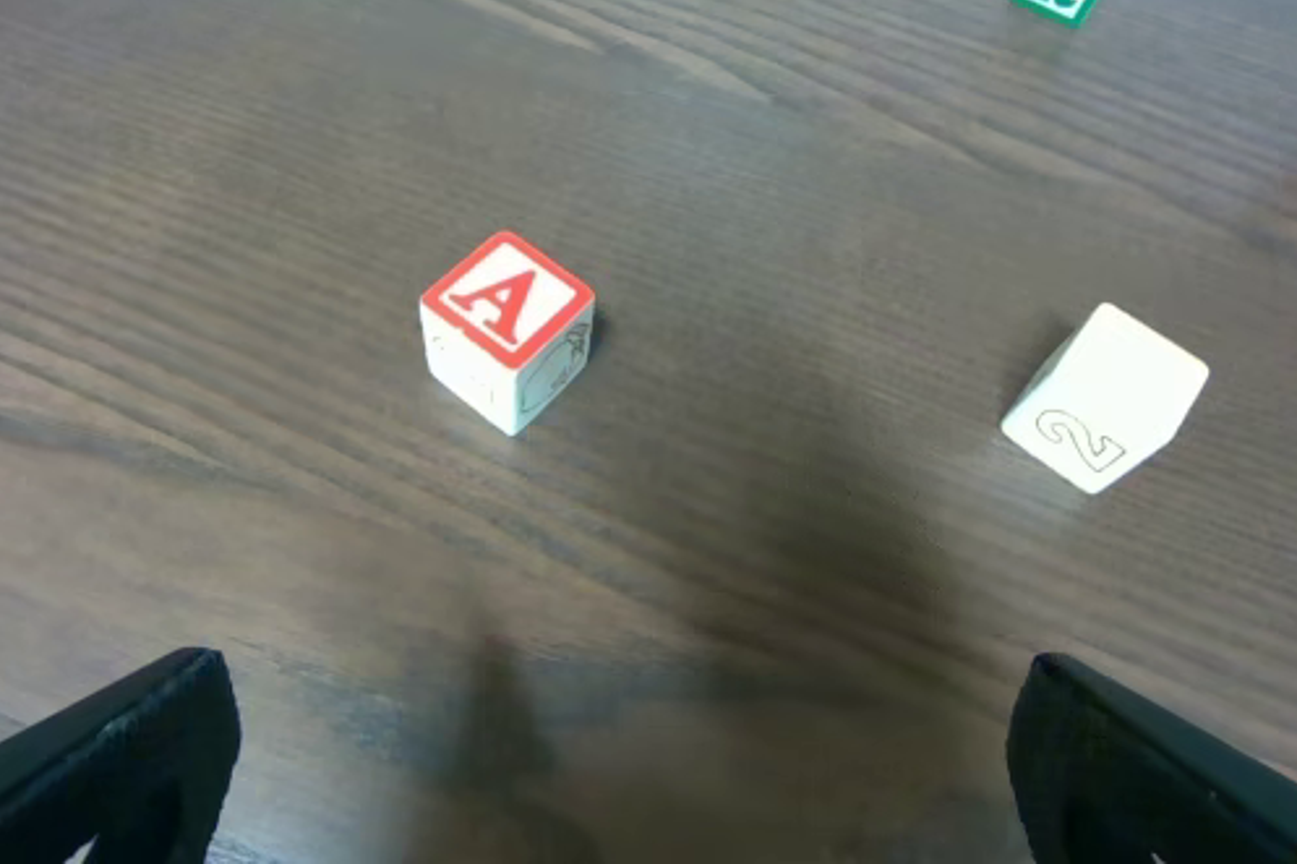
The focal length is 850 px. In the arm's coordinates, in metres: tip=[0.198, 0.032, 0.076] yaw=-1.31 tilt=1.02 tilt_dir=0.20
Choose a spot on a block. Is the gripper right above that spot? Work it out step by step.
Block: at (1113, 392)
Going straight down, the gripper lands at: (561, 795)
Offset right in the image: about 0.126 m
Offset up in the image: about 0.087 m
Image right, in the arm's axes = (cos(yaw), sin(yaw)) = (cos(-1.31), sin(-1.31)) = (0.258, -0.966)
Image up, in the arm's axes = (-sin(yaw), cos(yaw)) = (0.966, 0.258)
Move = offset right * image right + offset up * image up = 0.126 * (0.258, -0.966) + 0.087 * (0.966, 0.258) = (0.117, -0.099) m
Target = tip + move = (0.198, 0.032) + (0.117, -0.099) = (0.315, -0.067) m
Length of the move = sqrt(0.117^2 + (-0.099)^2) = 0.153 m
Lined up (within 0.02 m)? 0.153 >= 0.02, so no
